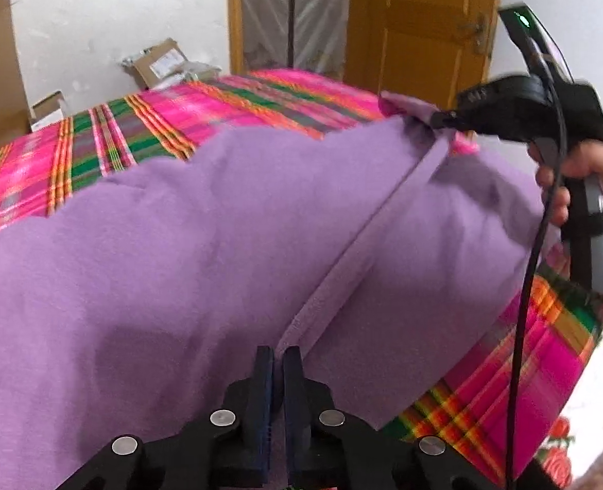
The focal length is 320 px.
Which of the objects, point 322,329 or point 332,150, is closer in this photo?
point 322,329

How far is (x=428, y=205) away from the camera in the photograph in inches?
8.97

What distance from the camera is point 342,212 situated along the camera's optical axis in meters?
0.200

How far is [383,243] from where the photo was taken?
19.1cm

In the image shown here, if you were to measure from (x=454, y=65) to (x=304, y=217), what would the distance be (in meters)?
1.392

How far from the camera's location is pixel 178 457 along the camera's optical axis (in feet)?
0.183

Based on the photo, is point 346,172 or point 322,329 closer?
point 322,329

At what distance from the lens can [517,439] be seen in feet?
0.359

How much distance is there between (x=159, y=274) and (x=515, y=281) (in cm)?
21.8

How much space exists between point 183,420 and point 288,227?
11.7 cm

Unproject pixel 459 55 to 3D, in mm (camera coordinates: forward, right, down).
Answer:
(1074, 686, -829)

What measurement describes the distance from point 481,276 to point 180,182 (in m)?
0.198

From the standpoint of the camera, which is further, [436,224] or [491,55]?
[491,55]

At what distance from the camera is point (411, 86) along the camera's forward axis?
55.59 inches

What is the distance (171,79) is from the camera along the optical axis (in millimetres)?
1069

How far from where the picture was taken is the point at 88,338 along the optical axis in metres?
0.113

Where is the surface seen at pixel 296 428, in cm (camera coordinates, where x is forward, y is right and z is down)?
(7.3, -0.1, 4.8)

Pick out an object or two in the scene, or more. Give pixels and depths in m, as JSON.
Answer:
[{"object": "plaid bedcover", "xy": [128, 134], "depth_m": 0.366}]
